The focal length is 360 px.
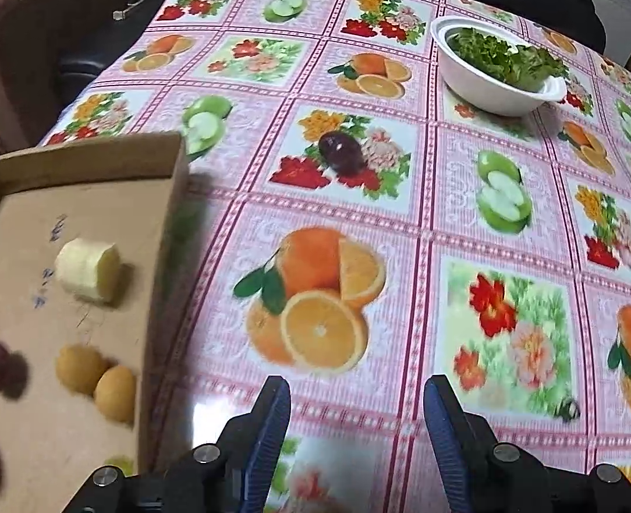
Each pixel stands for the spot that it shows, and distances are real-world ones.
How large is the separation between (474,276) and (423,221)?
0.049m

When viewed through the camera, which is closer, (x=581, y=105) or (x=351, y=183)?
(x=351, y=183)

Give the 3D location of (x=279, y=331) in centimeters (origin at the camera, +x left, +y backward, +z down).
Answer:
(1.9, -18.5, 3.9)

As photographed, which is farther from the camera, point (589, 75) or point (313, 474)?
point (589, 75)

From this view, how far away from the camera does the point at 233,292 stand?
196mm

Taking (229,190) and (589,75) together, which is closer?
(229,190)

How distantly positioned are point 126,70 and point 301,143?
0.798 feet

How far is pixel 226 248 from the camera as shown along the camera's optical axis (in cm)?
21.1

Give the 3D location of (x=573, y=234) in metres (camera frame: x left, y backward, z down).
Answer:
(-0.202, -0.231, -0.022)

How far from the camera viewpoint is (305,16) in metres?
0.361

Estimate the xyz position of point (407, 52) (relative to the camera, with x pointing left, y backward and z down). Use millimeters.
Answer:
(-95, -348, -233)

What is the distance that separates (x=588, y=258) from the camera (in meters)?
0.219

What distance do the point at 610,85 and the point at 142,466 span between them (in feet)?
2.168

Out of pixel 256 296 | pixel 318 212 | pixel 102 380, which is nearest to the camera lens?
pixel 102 380

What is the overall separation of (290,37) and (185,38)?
0.127 meters

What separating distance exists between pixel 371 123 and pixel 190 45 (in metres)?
0.246

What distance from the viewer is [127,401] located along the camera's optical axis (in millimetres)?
139

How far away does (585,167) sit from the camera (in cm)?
27.7

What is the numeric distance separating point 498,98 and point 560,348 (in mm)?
219

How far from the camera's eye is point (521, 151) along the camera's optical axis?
276mm

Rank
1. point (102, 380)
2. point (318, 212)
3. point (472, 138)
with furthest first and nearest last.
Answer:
point (472, 138) > point (318, 212) > point (102, 380)

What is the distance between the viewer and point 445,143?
10.65 inches

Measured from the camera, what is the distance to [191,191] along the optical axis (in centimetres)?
23.6
